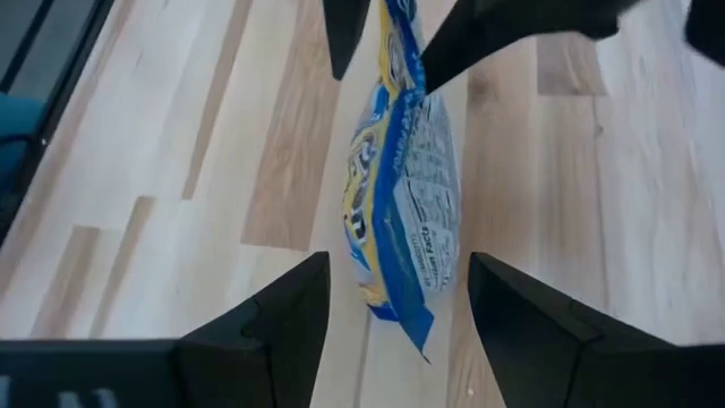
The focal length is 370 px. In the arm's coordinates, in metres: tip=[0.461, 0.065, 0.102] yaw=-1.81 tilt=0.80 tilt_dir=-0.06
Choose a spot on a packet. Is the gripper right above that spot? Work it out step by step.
Packet: at (401, 203)
Spot straight below the gripper: (410, 283)
Offset right in the image ≈ -0.001 m
Offset up in the image ≈ 0.026 m
Image right, in the arm's axes = (cos(yaw), sin(yaw)) = (cos(-1.81), sin(-1.81)) = (-0.237, -0.972)
Image up, in the arm's axes = (-sin(yaw), cos(yaw)) = (0.972, -0.237)
Move = offset right * image right + offset up * image up = -0.001 * (-0.237, -0.972) + 0.026 * (0.972, -0.237) = (0.026, -0.005) m
Goal = tip + move = (0.461, 0.065) + (0.026, -0.005) = (0.487, 0.060) m
Length of the move = sqrt(0.026^2 + (-0.005)^2) = 0.026 m
Lined up (within 0.02 m)? 0.026 >= 0.02, so no
